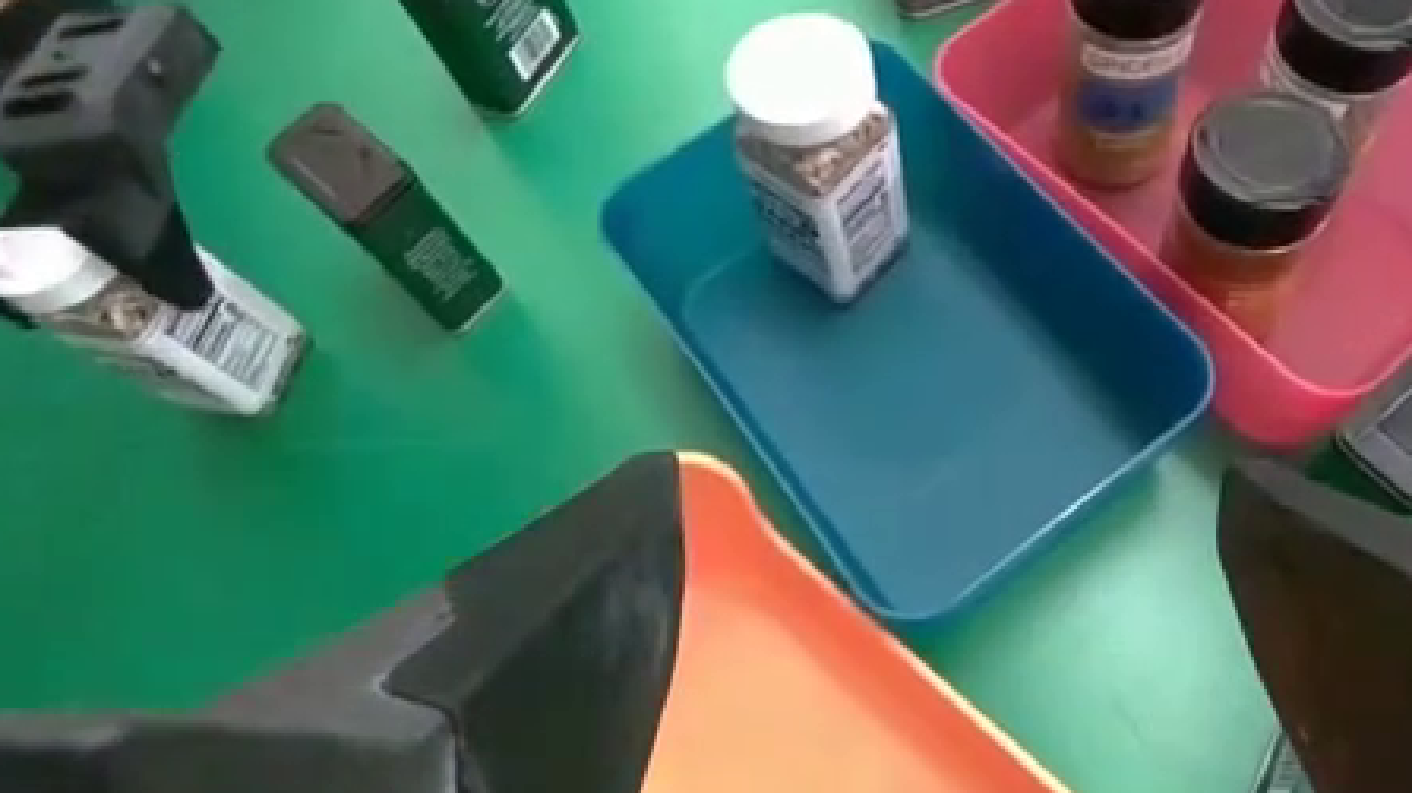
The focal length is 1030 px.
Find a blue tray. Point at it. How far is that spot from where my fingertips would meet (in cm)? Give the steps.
Where the fingertips would meet: pixel (959, 496), depth ≈ 10.9 cm
Blue tray: pixel (952, 405), depth ≈ 37.6 cm
Forward = object depth − fingertip depth = 37.6 − 10.9 = 26.7 cm
Right of the fingertips ≈ 2.3 cm
Down from the fingertips ≈ 1.2 cm
Distance = √(forward² + right² + down²) = √(26.7² + 2.3² + 1.2²) = 26.8 cm
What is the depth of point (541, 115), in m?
0.466
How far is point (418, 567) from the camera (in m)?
0.372
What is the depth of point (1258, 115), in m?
0.296
